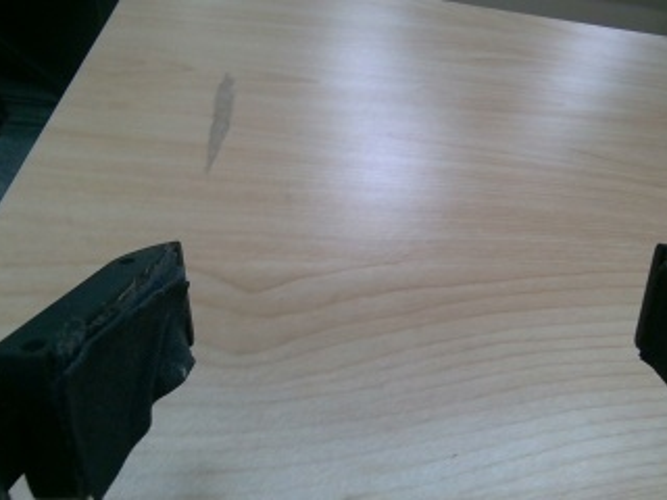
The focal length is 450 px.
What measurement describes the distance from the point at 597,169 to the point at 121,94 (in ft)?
0.866

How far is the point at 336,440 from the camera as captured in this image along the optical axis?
0.426 feet

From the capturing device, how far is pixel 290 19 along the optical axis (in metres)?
0.335

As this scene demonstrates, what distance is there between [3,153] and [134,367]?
1.417 meters

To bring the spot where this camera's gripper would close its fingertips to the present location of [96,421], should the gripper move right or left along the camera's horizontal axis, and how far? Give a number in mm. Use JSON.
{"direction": "left", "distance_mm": 51}

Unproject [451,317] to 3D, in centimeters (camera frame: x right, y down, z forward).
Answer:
(4.4, 2.5, 16.5)

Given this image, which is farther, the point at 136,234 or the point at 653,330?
the point at 136,234

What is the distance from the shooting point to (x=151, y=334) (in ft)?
0.250

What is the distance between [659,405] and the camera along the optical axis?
0.149 metres

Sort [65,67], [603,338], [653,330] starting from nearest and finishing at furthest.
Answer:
[653,330]
[603,338]
[65,67]

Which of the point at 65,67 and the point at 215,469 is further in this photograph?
the point at 65,67

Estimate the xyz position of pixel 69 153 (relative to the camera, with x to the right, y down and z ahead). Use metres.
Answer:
(-0.112, -0.042, 0.200)

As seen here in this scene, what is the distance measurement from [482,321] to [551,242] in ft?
0.214

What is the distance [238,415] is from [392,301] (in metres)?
0.067

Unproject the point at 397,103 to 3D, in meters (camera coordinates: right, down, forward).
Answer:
(0.039, -0.089, 0.272)

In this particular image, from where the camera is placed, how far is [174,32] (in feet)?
0.962

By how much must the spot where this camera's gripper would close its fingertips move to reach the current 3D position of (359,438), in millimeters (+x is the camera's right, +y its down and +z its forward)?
(-11, 48, 19)

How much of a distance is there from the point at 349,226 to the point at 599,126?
0.705 feet

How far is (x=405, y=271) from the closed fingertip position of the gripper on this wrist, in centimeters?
6.7

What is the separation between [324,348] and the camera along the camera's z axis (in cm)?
15.0

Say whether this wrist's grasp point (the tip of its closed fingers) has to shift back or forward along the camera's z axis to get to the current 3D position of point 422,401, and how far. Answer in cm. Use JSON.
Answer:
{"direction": "forward", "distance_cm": 3.0}

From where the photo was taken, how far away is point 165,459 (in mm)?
122

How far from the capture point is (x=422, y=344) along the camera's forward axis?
0.155m

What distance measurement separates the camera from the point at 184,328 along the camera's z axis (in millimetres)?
86

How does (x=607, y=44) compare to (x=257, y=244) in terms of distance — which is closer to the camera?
(x=257, y=244)

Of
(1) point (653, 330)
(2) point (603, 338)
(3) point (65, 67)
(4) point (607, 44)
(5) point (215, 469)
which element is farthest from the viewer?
(3) point (65, 67)

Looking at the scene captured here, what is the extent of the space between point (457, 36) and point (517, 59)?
5.4 cm
